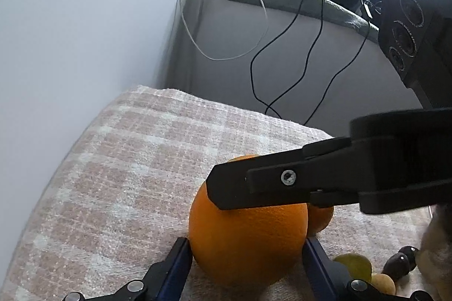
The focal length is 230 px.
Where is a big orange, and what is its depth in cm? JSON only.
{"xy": [242, 248], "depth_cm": 9.3}
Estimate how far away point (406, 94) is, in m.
0.492
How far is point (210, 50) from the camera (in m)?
0.449
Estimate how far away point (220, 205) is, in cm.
8.8
